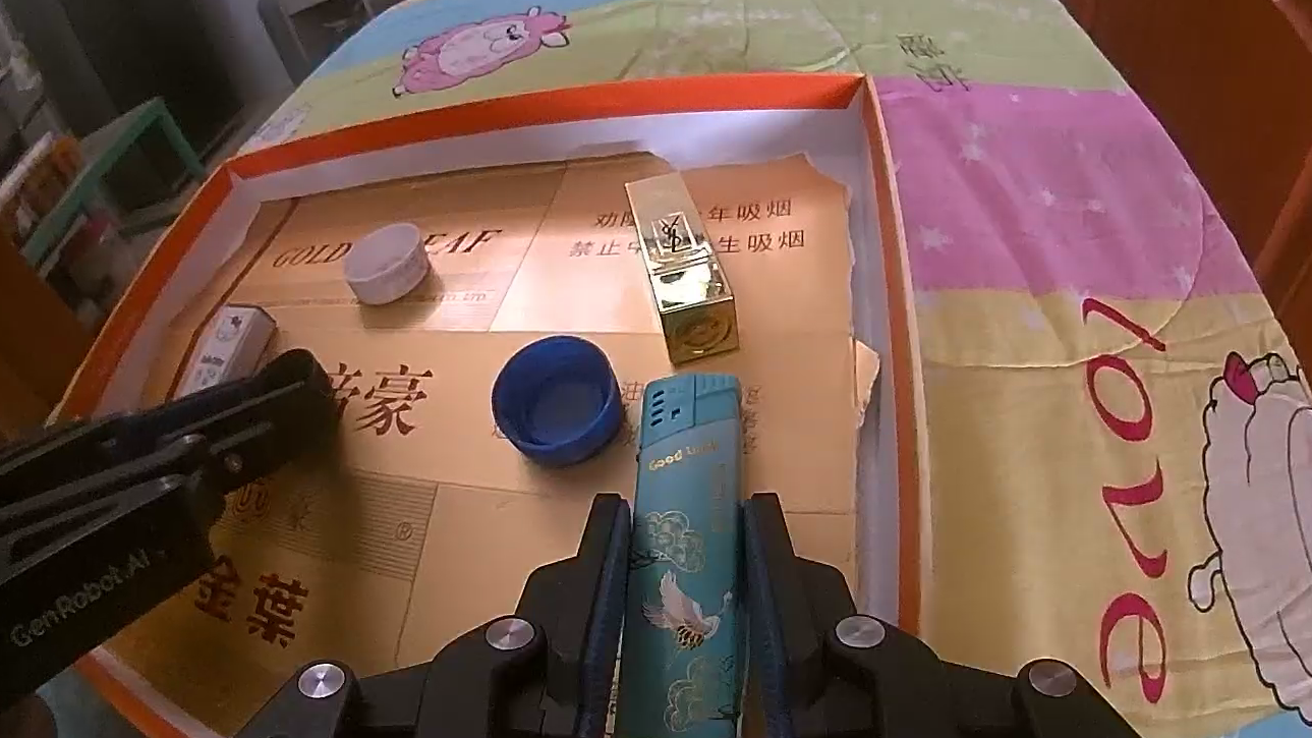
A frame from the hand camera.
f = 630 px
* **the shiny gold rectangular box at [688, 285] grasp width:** 1.8 centimetres.
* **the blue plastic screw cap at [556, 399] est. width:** 3.1 centimetres.
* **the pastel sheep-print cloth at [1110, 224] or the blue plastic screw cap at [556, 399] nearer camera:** The blue plastic screw cap.
